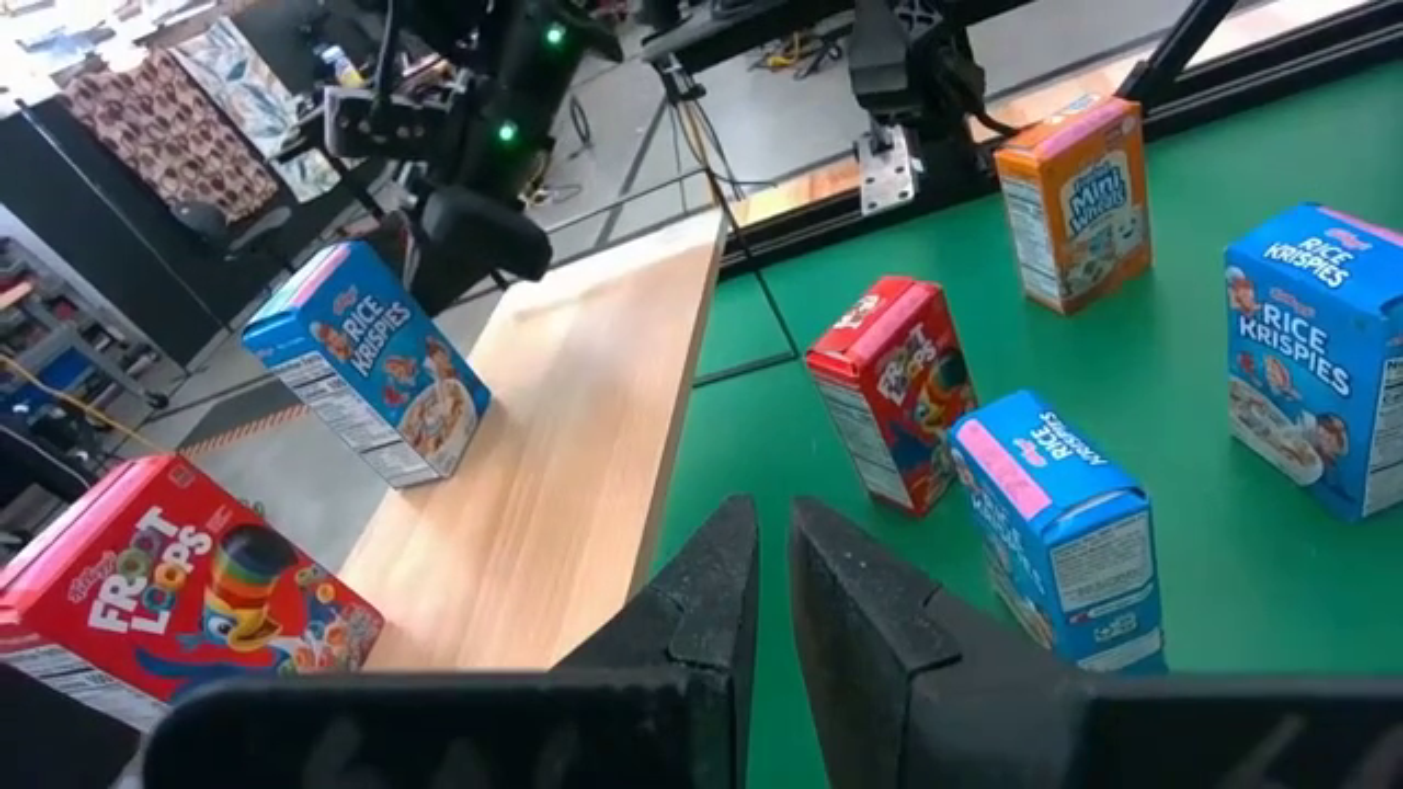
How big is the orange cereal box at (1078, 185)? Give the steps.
Real size ≈ 12.6 cm
Endpoints: (1061, 111), (1103, 292)
Apparent size = √((1103 - 1061)² + (292 - 111)²) = 186 px
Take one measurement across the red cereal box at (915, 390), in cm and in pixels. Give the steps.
Real size ≈ 8.0 cm
Endpoints: (839, 426), (966, 367)
Apparent size = √((966 - 839)² + (426 - 367)²) = 140 px
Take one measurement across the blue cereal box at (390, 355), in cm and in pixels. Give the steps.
Real size ≈ 8.1 cm
Endpoints: (325, 420), (428, 318)
Apparent size = √((428 - 325)² + (420 - 318)²) = 145 px
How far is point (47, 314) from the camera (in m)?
3.867
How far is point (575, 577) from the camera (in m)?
0.300
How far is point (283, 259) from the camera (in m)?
4.544
